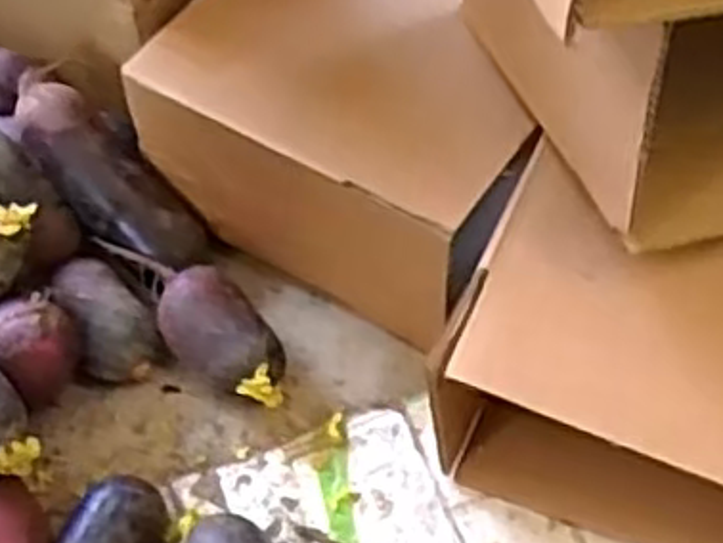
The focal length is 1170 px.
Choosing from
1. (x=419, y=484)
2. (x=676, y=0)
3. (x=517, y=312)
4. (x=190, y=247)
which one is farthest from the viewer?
(x=190, y=247)

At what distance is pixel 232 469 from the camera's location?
760 mm

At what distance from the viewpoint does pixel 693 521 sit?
28.22 inches

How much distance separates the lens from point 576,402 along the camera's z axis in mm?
637

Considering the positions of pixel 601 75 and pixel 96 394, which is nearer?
pixel 601 75

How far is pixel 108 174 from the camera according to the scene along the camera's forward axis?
2.628ft

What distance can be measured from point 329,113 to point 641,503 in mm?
312

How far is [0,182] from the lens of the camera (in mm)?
797

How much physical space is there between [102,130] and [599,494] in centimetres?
41.2

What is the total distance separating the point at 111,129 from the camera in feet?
2.729

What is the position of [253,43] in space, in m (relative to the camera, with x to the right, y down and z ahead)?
(-0.070, -0.148, 0.760)

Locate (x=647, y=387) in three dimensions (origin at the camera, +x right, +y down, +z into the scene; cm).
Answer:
(15.8, 6.4, 64.2)

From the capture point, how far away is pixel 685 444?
24.57 inches

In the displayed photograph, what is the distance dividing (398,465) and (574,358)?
0.158 metres

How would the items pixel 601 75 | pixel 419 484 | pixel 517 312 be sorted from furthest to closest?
pixel 419 484 > pixel 517 312 > pixel 601 75

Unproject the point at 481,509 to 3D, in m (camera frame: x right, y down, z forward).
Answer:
(0.075, 0.150, 0.731)

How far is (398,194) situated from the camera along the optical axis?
69.8cm

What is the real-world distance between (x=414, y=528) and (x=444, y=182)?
0.708 ft

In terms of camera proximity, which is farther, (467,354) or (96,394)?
(96,394)

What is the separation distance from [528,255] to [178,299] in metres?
0.241

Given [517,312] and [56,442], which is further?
[56,442]

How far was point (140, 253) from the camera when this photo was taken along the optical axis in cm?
81.0

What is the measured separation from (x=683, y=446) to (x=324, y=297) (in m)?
0.298
